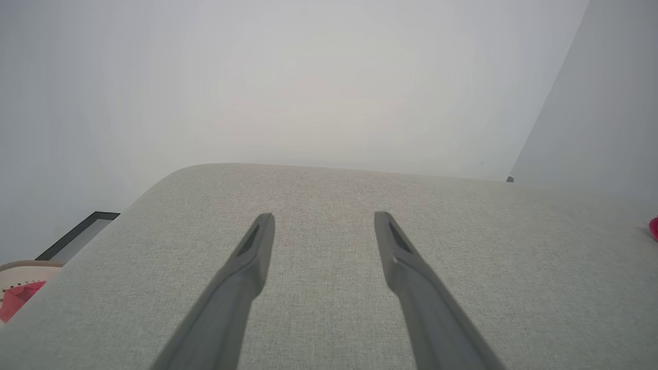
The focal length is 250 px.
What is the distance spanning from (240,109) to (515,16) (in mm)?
719

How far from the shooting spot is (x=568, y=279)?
0.279 metres

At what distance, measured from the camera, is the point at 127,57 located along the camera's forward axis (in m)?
0.643

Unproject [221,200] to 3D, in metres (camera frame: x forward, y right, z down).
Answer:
(0.390, -0.168, 0.038)

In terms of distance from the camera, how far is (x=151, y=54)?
25.09 inches

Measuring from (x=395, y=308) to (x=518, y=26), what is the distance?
2.307ft

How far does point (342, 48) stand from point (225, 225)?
1.643ft

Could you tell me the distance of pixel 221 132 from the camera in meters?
0.733

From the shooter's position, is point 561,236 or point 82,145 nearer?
point 561,236

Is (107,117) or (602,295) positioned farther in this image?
(107,117)

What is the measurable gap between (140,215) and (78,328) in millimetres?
177

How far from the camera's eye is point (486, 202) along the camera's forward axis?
1.343 ft

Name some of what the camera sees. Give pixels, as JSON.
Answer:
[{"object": "jersey", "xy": [654, 227]}]

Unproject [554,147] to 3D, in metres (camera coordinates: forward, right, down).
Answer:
(0.649, 0.603, -0.077)

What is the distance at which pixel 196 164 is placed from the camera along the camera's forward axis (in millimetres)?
784

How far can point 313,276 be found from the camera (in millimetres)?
269

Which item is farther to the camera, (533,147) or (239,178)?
(533,147)

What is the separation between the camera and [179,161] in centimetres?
78.4
